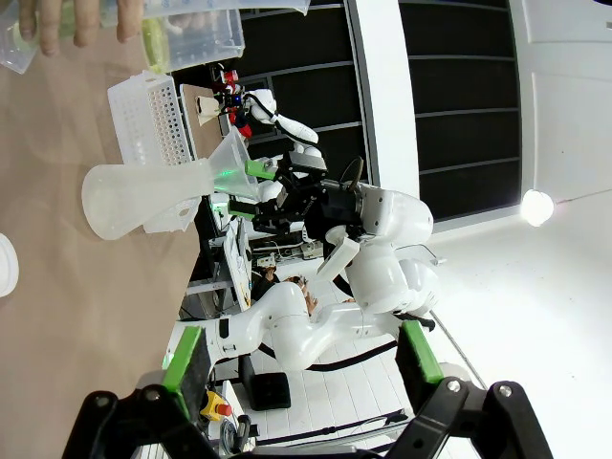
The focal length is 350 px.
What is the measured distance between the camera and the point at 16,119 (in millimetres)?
243

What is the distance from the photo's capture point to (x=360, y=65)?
13.974ft

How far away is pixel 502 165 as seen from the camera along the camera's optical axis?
5.29 meters

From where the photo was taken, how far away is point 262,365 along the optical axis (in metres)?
3.35

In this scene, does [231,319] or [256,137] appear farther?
[256,137]

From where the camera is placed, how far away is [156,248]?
618 millimetres

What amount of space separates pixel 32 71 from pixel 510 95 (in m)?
6.33

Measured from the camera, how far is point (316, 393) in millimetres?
3019

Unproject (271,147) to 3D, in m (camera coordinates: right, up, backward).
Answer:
(-0.438, 1.181, -4.504)

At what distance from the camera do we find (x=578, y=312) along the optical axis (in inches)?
126.57

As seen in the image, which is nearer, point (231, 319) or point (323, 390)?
point (231, 319)

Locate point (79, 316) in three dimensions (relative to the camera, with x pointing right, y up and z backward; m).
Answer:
(-0.249, -0.090, -0.321)

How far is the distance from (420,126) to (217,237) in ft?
13.04

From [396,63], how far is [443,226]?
274.2 cm

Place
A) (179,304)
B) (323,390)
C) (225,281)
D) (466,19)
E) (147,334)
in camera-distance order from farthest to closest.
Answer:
(466,19) → (323,390) → (225,281) → (179,304) → (147,334)

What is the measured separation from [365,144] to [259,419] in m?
3.80

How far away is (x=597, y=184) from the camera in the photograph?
3.79 metres

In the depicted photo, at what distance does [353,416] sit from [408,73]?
4256 millimetres

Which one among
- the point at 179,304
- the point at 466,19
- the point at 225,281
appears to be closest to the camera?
the point at 179,304

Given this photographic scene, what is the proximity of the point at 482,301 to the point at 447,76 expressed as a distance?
3.29m

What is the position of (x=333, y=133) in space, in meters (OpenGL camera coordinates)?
(0.415, 1.455, -4.739)

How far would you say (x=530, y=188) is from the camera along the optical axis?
17.454ft
